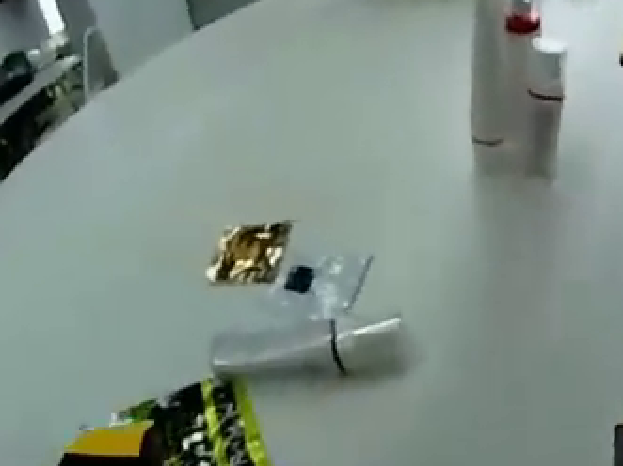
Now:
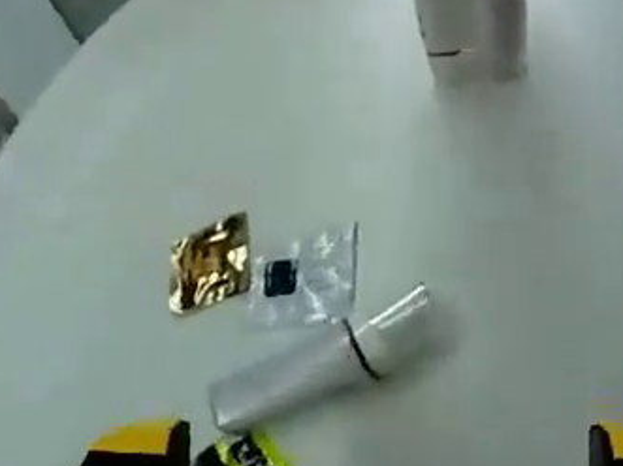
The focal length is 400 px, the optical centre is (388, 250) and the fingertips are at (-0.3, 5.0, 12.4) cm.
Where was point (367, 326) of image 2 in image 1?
[349, 333]
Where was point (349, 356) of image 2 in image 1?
[326, 348]
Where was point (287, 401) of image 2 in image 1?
[269, 365]
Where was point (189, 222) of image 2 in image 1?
[244, 216]
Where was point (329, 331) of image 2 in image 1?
[319, 327]
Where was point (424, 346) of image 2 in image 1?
[388, 360]
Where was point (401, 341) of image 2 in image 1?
[370, 351]
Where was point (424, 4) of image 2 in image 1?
[476, 96]
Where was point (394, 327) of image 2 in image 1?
[367, 340]
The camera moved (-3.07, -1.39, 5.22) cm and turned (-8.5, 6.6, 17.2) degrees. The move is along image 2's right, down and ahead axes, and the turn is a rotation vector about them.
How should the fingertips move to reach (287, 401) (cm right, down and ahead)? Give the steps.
In image 1: (269, 365)
Lens distortion: significant, but it mostly cancels in the depth
Without the rotation = (269, 365) rotated by (8.5, -6.6, -17.2) degrees = (254, 343)
Parallax in y = 343 - 401 = -58 px
Pixels from centre = 343 - 250 = 93 px
Depth = (focal length * move down - pixels from centre * move ahead) / parallax = (400 * (-1.39) - 93 * 5.22) / (-58) = (-556 - 485.46) / (-58) = -1041.46 / (-58) = 18.0 cm
Right of the camera ~ -4.9 cm
Down from the camera ~ 7.3 cm
From the fingertips = (right, down, depth) - fingertips = (-4.9, 7.3, 18.0) - (-0.3, 5.0, 12.4) = (-4.6, 2.3, 5.6) cm
Is that point where the fingertips would close? no
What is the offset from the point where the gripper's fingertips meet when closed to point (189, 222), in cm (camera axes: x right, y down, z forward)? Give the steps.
In image 1: (244, 216)
Lens distortion: too large to triangulate
Depth by eye ~ 27.3 cm
Right of the camera ~ -15.0 cm
Down from the camera ~ -2.1 cm
From the fingertips = (right, down, depth) - fingertips = (-15.0, -2.1, 27.3) - (-0.3, 5.0, 12.4) = (-14.7, -7.1, 14.9) cm
Is that point where the fingertips would close? no
